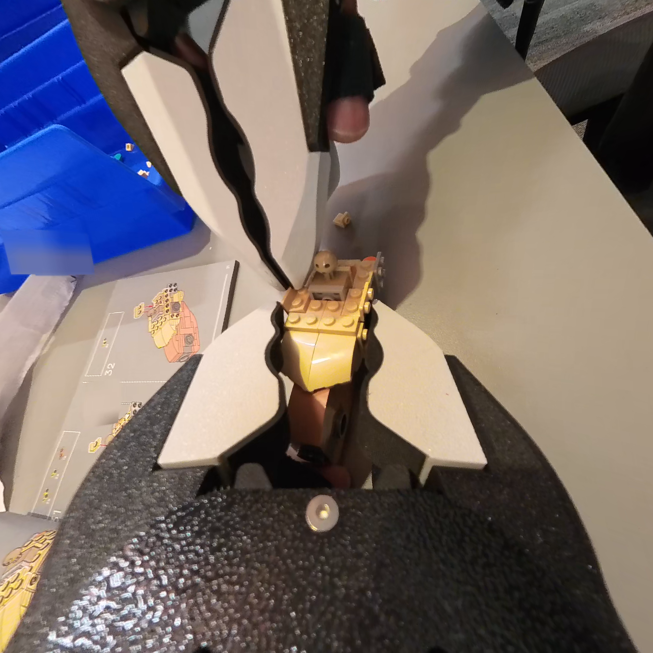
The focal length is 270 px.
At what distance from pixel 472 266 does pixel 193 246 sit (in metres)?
0.220

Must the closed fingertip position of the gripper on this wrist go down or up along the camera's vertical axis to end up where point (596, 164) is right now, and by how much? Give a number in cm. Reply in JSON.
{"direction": "up", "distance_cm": 8.1}

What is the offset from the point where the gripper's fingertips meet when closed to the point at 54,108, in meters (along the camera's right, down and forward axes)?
(-0.308, -0.236, 0.167)

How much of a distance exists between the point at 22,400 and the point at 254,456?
293 mm

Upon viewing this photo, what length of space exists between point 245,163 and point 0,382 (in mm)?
286

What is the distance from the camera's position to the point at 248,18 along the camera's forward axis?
0.248ft

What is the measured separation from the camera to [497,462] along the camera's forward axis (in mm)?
61

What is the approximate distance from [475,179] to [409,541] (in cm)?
20.3

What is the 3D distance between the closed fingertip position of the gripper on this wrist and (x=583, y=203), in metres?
0.153

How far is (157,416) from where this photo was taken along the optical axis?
0.071 m

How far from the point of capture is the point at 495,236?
0.523 feet

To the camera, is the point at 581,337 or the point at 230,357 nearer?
the point at 230,357

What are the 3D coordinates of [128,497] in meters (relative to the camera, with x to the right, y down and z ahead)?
(-0.039, 0.034, 0.054)

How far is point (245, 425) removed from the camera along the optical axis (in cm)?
6.8

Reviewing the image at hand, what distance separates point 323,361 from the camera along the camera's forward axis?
0.355 ft

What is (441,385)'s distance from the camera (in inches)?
3.17

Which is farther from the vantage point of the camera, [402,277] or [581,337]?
[402,277]

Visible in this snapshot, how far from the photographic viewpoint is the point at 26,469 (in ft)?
0.663

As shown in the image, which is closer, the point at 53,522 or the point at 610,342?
the point at 610,342

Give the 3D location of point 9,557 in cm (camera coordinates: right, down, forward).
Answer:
(-16.0, 11.6, 13.8)

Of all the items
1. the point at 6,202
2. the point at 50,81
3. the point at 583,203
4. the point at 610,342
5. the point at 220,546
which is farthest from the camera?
the point at 50,81

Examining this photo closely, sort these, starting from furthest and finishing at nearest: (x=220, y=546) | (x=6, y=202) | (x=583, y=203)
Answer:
(x=6, y=202) > (x=583, y=203) > (x=220, y=546)

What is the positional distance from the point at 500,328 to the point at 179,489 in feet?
0.490

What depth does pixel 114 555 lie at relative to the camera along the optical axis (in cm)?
4.7

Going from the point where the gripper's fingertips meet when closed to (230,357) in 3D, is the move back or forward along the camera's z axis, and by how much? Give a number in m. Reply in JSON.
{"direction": "back", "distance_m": 0.053}

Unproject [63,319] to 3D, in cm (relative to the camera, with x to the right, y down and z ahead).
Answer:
(-24.9, -0.6, 25.9)

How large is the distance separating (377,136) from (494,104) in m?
0.082
